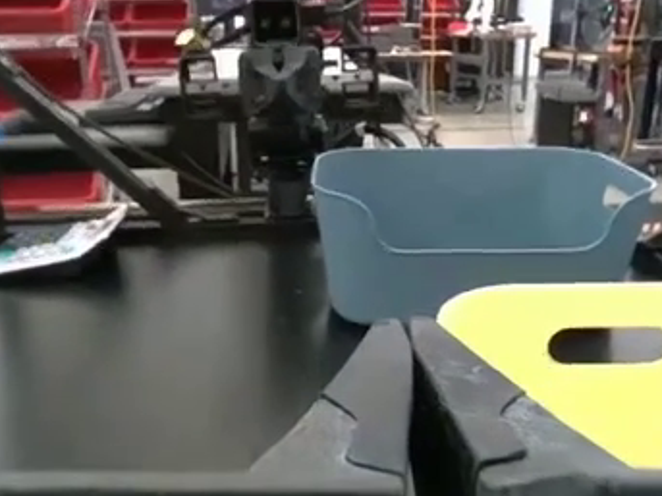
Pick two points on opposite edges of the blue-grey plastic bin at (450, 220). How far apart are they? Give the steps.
Physical span ≈ 26.9 cm
Opposite edges: (321, 235), (640, 232)
Apparent span = sqrt((640 - 321)^2 + (235 - 232)^2) = 319 px
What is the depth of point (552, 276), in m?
0.543
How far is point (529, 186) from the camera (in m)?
0.666
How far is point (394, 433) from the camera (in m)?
0.066
